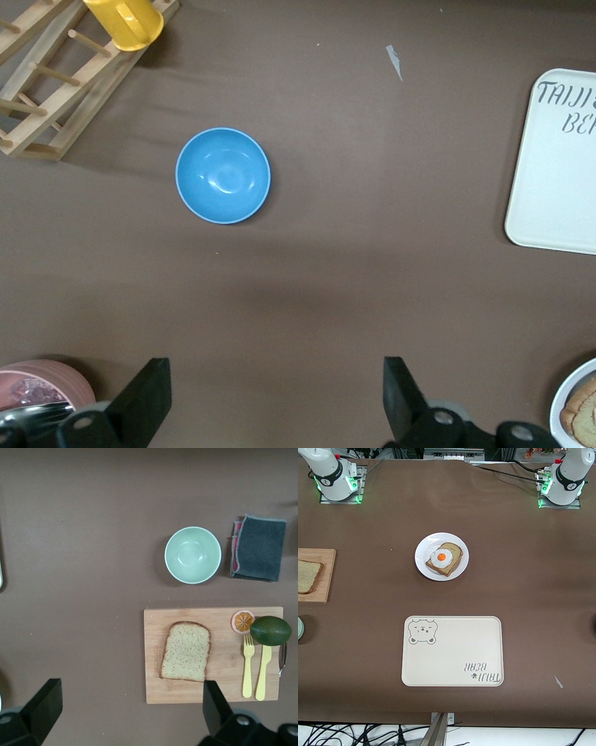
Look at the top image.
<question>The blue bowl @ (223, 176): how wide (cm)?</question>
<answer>13.6cm</answer>
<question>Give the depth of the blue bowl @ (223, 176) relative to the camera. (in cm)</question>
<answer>54.4cm</answer>
